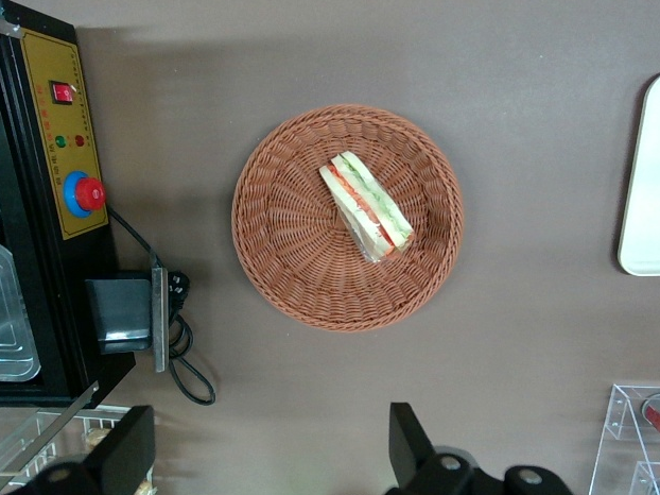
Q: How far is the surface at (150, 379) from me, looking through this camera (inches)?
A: 26.1 in.
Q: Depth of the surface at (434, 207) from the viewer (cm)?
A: It's about 54.0 cm away.
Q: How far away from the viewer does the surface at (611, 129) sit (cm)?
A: Depth: 52.6 cm.
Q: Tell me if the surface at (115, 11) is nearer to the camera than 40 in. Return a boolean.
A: true
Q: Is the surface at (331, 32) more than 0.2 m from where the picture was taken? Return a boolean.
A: true
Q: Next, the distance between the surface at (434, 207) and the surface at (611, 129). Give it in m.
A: It's about 0.246 m.
